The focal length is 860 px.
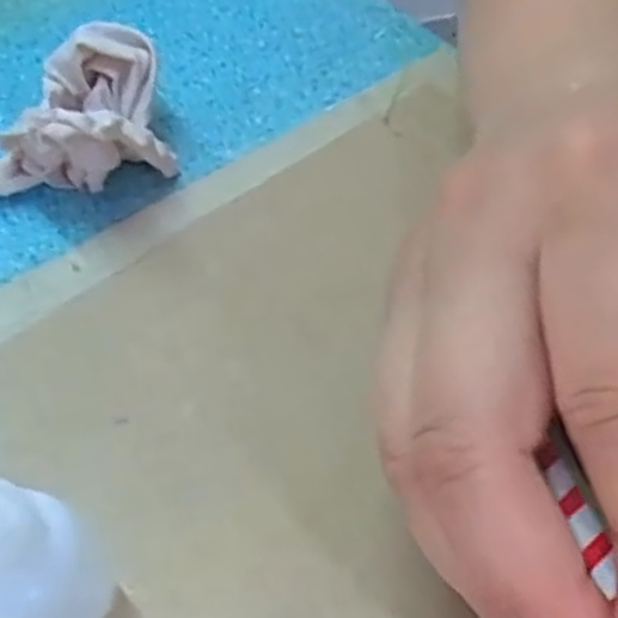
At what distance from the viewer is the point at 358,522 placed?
214mm

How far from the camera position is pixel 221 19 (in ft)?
1.089

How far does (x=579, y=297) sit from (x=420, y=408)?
3.3cm

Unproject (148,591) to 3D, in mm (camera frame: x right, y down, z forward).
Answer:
(-37, 66, 198)

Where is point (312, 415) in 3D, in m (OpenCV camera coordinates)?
(0.001, 0.028, 0.231)

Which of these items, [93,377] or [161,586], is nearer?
[161,586]

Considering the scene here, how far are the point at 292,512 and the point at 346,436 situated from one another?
25mm

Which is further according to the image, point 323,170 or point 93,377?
point 323,170

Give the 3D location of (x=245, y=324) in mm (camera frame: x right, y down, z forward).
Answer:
(-19, 5, 250)

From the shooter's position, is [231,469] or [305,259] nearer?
[231,469]

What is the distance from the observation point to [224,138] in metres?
0.296

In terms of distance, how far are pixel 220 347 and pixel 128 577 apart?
0.231 ft

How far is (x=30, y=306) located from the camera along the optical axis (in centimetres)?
24.2

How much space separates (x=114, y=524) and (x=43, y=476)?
0.074ft

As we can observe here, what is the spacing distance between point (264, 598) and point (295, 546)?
0.015m

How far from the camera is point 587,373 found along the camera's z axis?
14.2cm

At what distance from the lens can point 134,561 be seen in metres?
0.202

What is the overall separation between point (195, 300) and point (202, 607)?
90 millimetres

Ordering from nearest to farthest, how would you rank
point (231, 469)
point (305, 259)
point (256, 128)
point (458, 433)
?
point (458, 433), point (231, 469), point (305, 259), point (256, 128)

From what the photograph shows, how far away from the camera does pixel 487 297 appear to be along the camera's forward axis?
0.495 feet

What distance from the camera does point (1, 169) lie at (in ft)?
0.855

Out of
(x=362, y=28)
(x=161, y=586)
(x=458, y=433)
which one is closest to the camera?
(x=458, y=433)

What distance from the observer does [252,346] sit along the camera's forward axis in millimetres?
245
